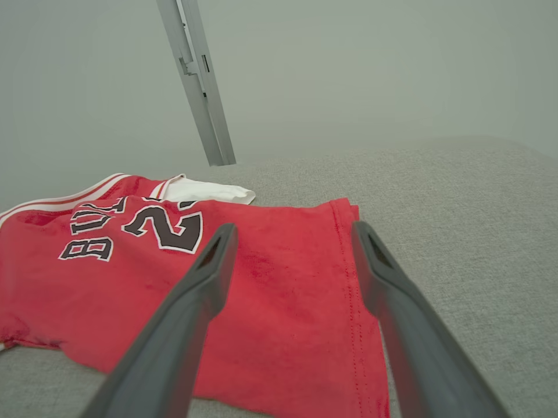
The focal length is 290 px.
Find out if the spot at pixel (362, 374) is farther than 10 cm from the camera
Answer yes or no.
Yes.

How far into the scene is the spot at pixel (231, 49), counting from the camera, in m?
Around 0.616 m.

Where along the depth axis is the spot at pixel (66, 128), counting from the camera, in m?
Around 0.715 m.

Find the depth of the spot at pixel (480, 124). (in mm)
Around 717 mm.

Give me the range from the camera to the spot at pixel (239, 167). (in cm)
Around 44.1 cm.

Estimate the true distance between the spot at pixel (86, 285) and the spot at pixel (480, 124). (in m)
Around 0.877 m.

